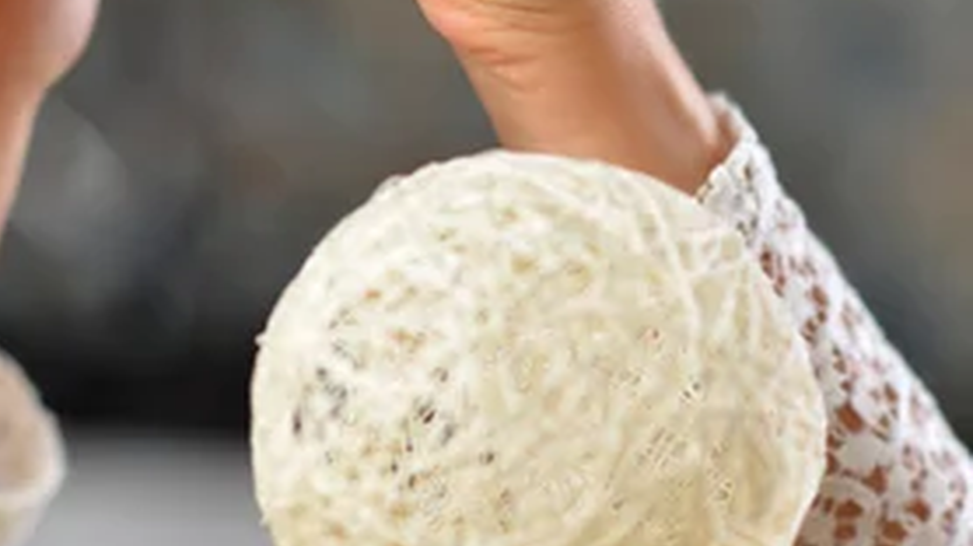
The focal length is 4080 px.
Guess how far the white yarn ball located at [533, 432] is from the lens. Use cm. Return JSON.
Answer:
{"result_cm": 70.6}
